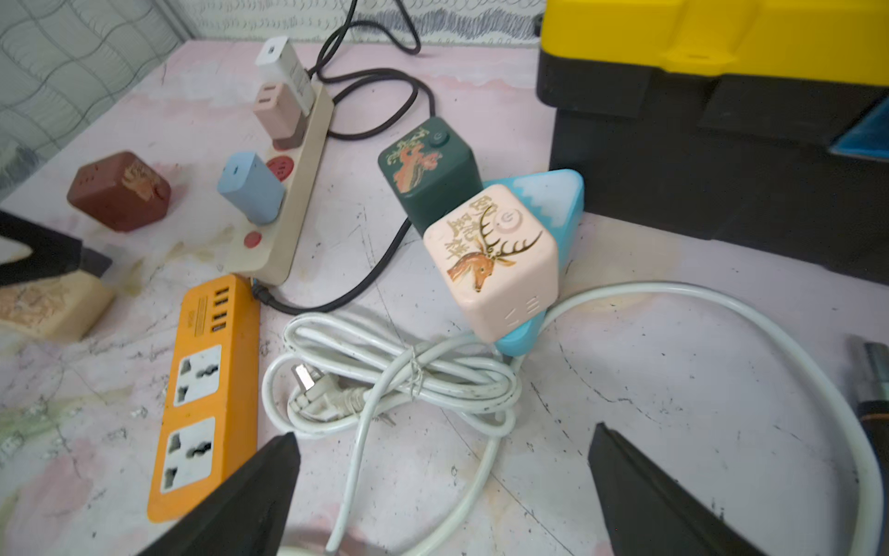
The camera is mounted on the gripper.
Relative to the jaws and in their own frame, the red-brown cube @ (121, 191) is 13.3 inches to the left, 0.5 inches up and 10.3 inches forward.
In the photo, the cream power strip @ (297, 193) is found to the left of the gripper.
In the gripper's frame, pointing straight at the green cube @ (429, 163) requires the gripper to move up.
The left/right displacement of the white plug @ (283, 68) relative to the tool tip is 6.2 inches to the left.
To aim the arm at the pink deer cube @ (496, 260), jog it 1.0 inches to the right and 1.0 inches up.
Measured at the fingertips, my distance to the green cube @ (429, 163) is 6.2 inches.
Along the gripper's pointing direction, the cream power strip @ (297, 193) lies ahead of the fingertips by 10.0 inches.
